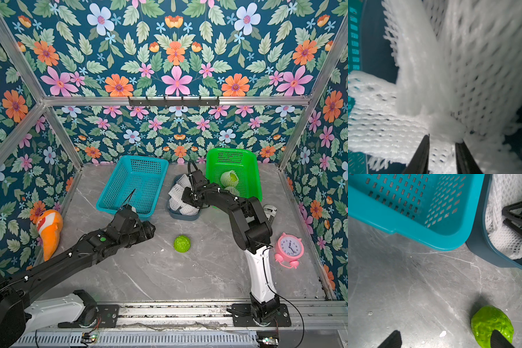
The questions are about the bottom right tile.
<question>Is the fruit seen at (488, 324) on the left or right of the gripper as seen in the photo? Return JSON.</question>
<answer>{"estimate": "right"}</answer>
<question>How far forward is the fruit seen at (488, 324), measured from the fingertips along where the gripper points in m? Return JSON.</question>
<answer>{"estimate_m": 0.073}</answer>
